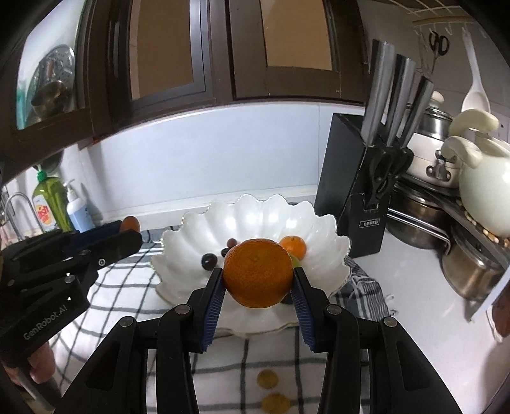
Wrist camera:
Question: How much is the width of the large orange at (x=257, y=272)? [millimeters] A rough figure will do. Format: JSON
Answer: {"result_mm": 41}

Question: How far would I have to move to get from the large orange at (x=257, y=272) to the black knife block at (x=354, y=188) in a straight line? [millimeters] A rough figure will do. Format: JSON
Answer: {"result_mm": 217}

